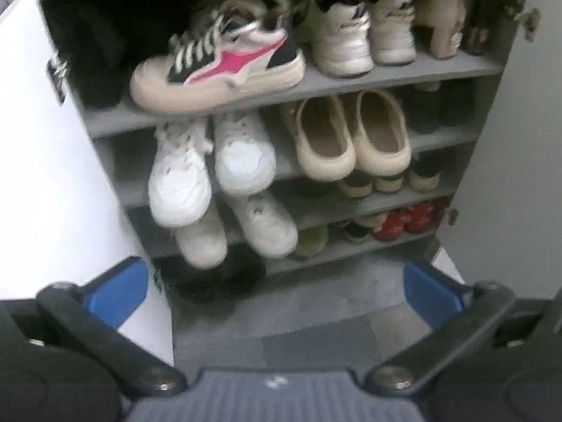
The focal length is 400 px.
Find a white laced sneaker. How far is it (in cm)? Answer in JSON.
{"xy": [266, 222], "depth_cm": 77.7}
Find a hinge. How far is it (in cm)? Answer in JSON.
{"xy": [57, 67], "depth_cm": 44.2}
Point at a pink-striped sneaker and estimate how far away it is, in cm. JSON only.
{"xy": [248, 55], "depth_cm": 52.6}
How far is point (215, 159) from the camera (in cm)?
66.6
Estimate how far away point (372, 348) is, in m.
0.995
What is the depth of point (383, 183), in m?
0.877
